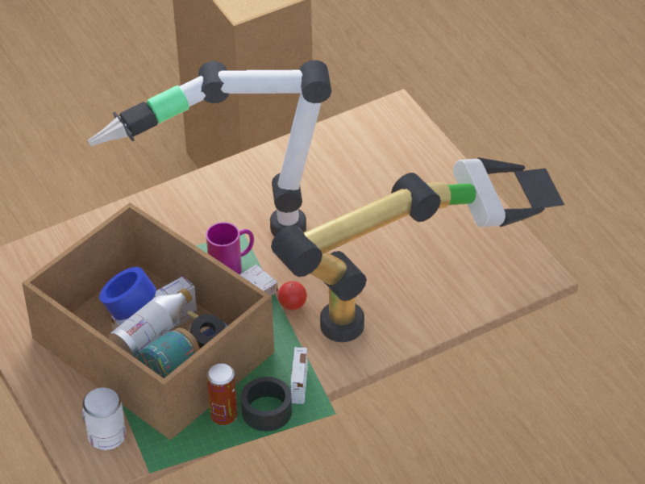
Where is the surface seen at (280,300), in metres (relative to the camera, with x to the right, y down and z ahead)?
(-0.087, 0.121, 3.953)

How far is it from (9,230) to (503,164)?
1938 mm

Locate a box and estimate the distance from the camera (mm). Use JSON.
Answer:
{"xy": [299, 375], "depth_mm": 3770}

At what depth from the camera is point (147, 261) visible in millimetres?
4038

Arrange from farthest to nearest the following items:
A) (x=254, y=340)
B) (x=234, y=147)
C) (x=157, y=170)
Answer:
(x=157, y=170) → (x=234, y=147) → (x=254, y=340)

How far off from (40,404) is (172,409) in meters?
0.297

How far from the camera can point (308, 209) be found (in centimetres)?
418.2

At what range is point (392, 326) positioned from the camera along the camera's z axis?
3.943m

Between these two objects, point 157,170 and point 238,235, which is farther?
point 157,170

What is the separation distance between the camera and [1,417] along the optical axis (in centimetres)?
500.3

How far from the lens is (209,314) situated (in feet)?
12.562

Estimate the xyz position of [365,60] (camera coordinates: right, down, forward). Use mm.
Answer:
(134, -567, 5967)

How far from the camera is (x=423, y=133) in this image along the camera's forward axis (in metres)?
4.344

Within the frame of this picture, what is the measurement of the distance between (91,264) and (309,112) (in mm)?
550

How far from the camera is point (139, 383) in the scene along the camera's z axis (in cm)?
369.7

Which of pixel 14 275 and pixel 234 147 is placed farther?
pixel 234 147

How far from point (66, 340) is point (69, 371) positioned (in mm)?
85

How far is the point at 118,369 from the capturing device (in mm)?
3726
